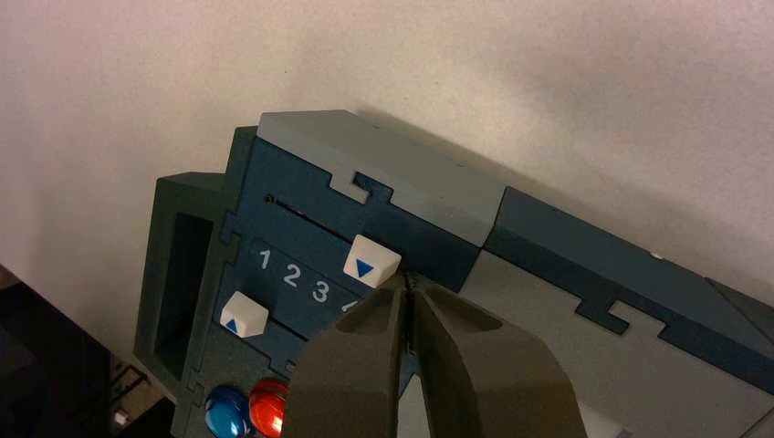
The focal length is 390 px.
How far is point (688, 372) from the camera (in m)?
0.124
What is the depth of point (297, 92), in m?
0.242
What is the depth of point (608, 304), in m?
0.127
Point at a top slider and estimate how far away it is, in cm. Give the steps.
Pixel: (371, 261)
Edges: (361, 282), (380, 245)
Size in the image = sqrt((380 - 361)^2 + (282 - 245)^2) = 42 px
True size: about 1.6 cm
Depth = focal length * true size / size in the image = 390 * 1.6 / 42 = 14.9 cm
